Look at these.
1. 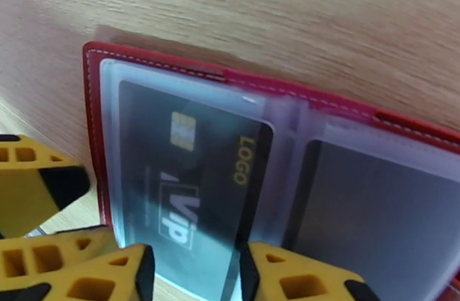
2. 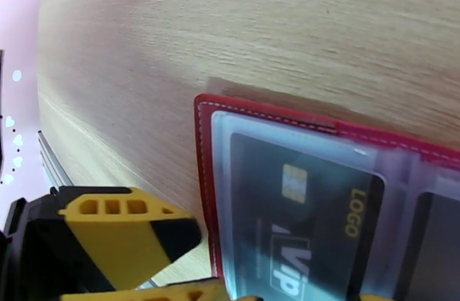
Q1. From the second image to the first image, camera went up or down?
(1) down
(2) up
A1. (1) down

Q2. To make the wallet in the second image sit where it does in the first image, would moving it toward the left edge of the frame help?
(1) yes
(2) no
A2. (1) yes

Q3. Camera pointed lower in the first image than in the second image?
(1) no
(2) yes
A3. (2) yes

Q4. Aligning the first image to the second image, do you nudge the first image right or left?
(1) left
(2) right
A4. (2) right

